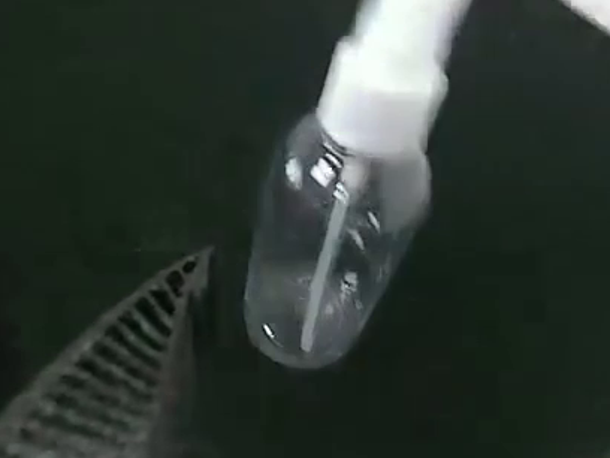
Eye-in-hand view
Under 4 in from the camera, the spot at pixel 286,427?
No
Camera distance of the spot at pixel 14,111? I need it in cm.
26.3
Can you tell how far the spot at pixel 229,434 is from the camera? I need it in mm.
211
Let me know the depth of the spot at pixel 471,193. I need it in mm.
274
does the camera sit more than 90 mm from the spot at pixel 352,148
Yes
